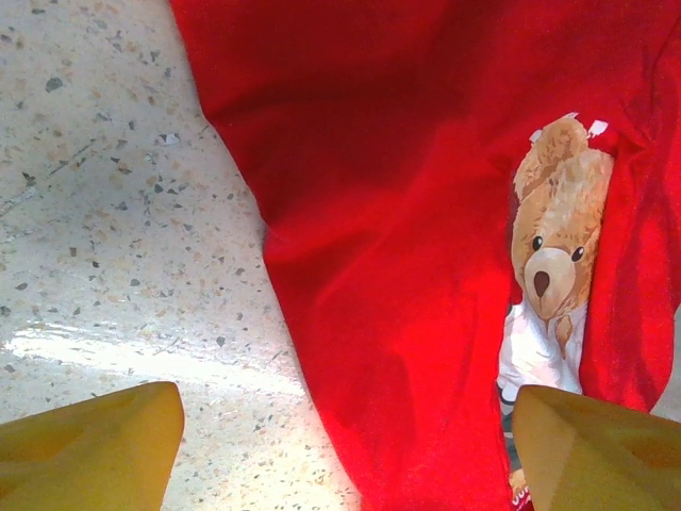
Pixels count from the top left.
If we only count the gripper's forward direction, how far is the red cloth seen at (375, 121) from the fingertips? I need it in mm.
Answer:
approx. 87 millimeters
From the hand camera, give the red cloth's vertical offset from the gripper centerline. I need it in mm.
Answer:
48 millimeters up
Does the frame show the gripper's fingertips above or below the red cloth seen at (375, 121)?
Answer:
below
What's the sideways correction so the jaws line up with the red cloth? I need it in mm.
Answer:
10 millimeters right
